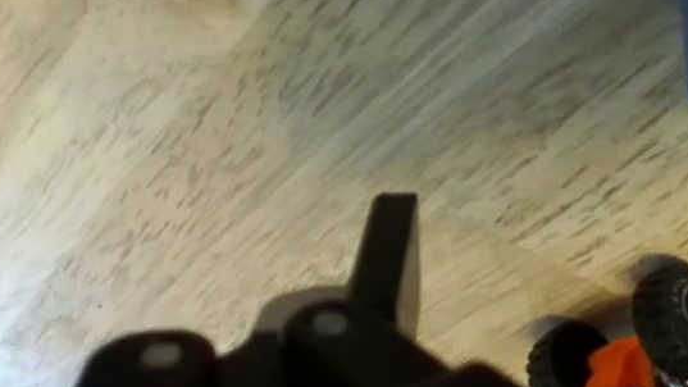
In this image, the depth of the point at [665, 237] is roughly 22 centimetres.
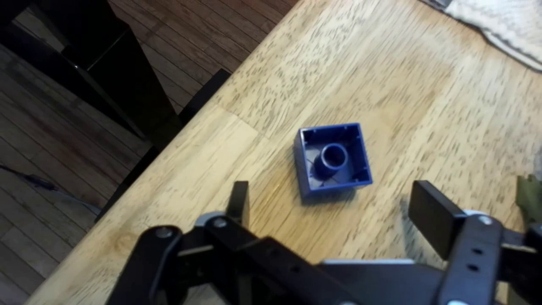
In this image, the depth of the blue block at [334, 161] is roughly 16 centimetres.
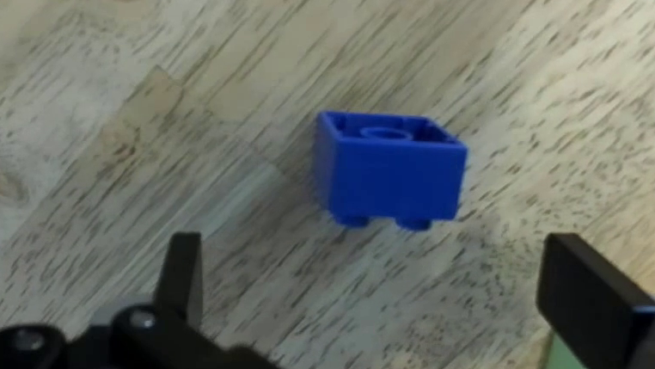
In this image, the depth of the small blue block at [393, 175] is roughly 15 centimetres.
